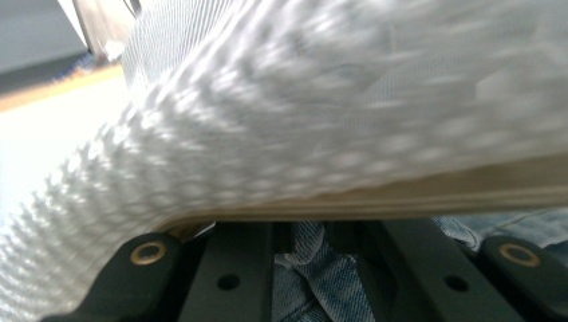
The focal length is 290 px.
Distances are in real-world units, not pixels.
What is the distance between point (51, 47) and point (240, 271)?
159.1 centimetres

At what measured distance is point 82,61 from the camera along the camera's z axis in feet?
4.11

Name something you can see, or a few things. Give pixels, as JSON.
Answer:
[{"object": "raised mesh", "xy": [335, 101]}]

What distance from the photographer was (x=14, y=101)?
0.867 feet

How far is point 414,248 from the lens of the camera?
6.3cm

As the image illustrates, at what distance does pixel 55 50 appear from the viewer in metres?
1.23

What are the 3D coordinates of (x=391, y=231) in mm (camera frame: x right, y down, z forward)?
(26, 17, 68)

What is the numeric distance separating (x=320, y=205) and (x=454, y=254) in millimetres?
30

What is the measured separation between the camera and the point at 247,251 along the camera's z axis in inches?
2.55

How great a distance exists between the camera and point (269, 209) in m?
0.06

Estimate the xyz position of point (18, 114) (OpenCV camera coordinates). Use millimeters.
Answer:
(-233, -40, 253)

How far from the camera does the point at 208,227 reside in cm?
7.4

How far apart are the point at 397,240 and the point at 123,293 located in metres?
0.06

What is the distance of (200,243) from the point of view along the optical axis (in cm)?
7.2

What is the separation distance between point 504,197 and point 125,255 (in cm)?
7.9
